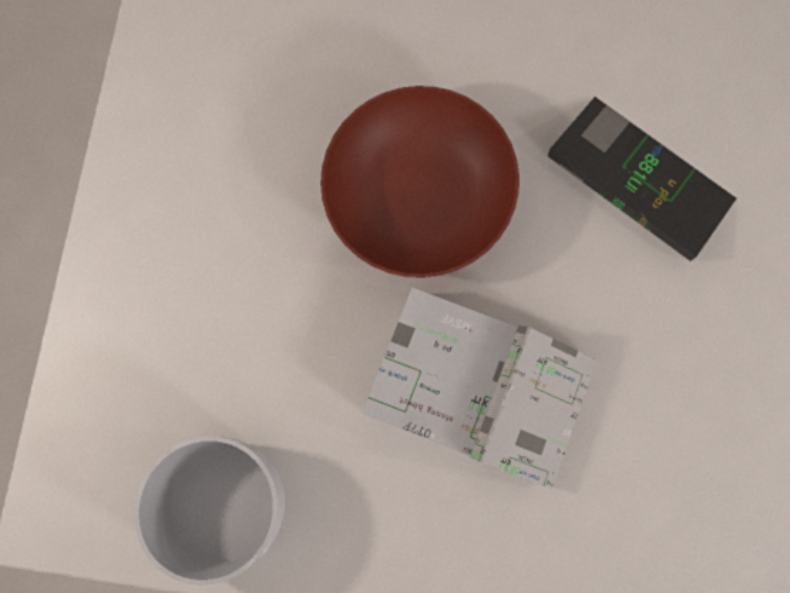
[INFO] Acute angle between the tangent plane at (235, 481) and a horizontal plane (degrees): 0
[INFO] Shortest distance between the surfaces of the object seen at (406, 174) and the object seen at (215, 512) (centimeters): 17
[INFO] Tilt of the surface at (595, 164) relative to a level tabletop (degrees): 17
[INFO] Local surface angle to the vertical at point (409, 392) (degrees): 90
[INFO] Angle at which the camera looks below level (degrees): 80
